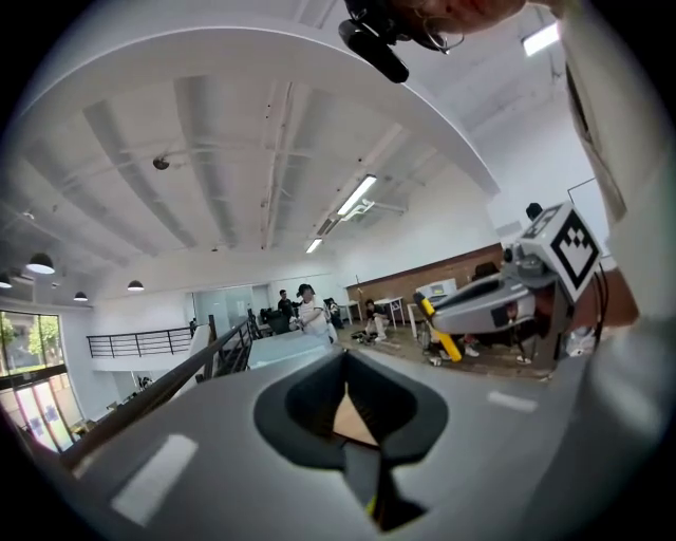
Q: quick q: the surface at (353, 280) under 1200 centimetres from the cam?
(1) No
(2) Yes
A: (2)
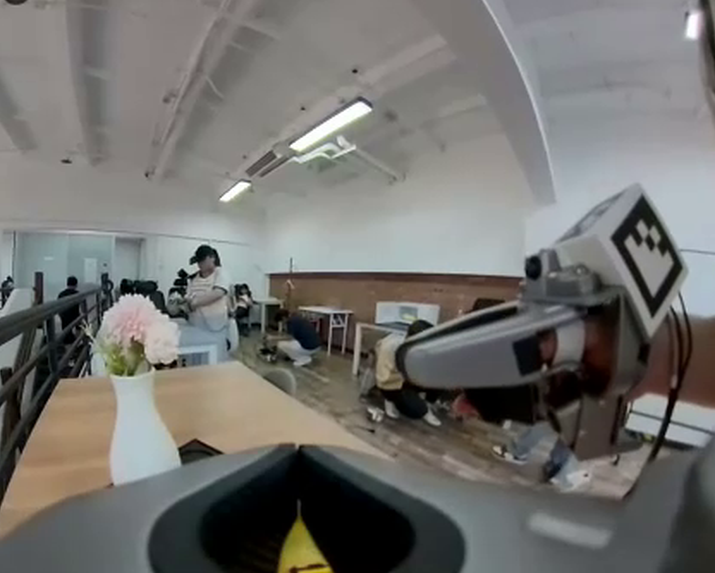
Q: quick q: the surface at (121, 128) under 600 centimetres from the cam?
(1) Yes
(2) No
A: (1)
